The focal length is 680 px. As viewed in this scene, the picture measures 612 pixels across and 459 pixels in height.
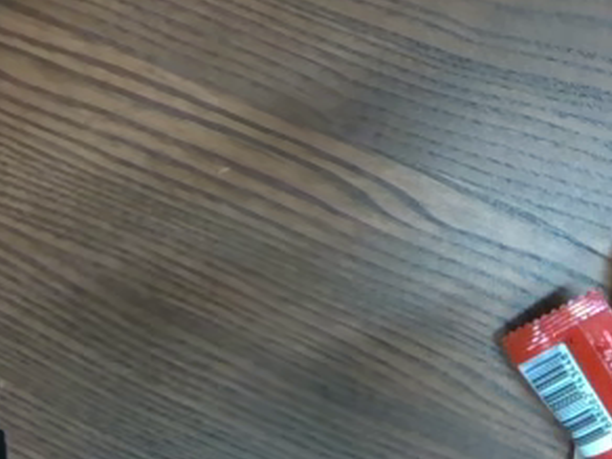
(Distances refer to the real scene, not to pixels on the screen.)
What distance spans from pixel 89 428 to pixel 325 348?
8.2 centimetres

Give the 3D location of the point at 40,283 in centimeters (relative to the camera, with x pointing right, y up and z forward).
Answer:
(-8.7, -1.8, 23.3)

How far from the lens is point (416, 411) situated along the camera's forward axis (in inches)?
8.64

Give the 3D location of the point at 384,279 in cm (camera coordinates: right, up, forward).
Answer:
(2.6, -1.6, 22.1)

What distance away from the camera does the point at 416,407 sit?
0.720 ft

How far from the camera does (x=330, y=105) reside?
22.5 centimetres

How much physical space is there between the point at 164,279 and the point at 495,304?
10.8 centimetres

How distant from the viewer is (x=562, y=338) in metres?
0.203

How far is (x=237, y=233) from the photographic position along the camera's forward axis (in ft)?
0.743

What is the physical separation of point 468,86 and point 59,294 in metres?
0.152

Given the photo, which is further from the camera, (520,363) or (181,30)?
(181,30)

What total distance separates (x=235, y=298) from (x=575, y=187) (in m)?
0.117

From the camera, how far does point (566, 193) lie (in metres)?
0.216

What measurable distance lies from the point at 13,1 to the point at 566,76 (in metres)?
0.188

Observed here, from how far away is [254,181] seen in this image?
0.226 metres

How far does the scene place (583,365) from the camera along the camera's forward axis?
0.200 meters

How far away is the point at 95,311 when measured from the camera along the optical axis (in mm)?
231

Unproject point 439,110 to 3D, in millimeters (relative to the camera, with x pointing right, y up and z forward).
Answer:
(44, 39, 221)

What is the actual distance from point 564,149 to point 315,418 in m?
0.119

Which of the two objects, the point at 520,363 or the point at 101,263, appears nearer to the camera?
the point at 520,363
